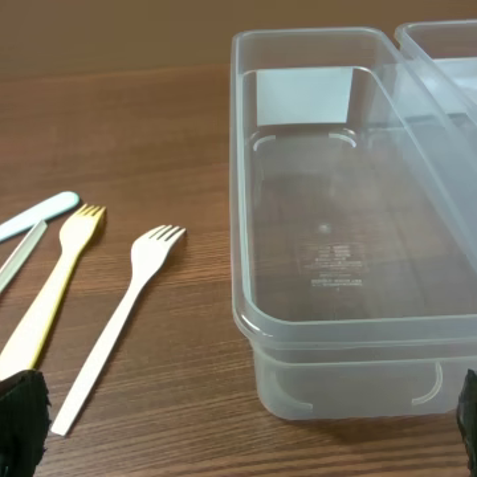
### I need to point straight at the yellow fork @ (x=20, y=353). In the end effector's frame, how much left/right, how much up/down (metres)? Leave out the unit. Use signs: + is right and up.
(-0.142, -0.103)

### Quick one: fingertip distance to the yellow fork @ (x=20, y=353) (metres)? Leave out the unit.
0.219

